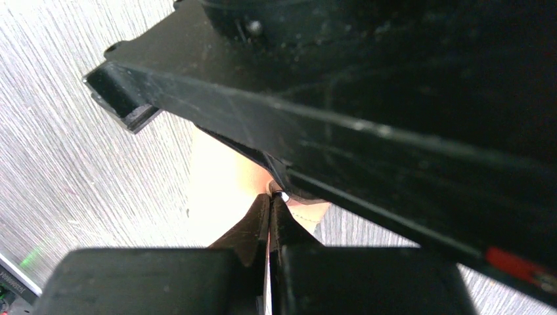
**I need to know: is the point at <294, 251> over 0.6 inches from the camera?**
Yep.

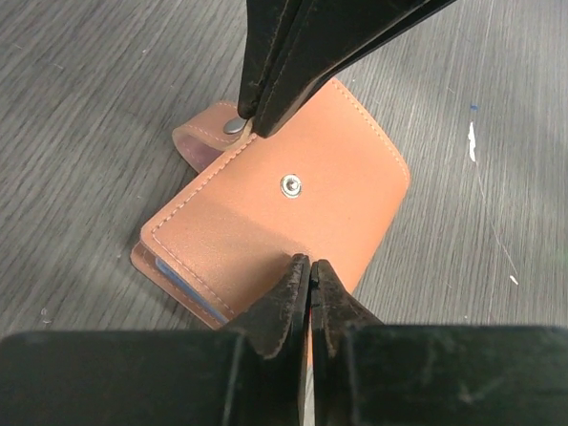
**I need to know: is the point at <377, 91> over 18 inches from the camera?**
Nope.

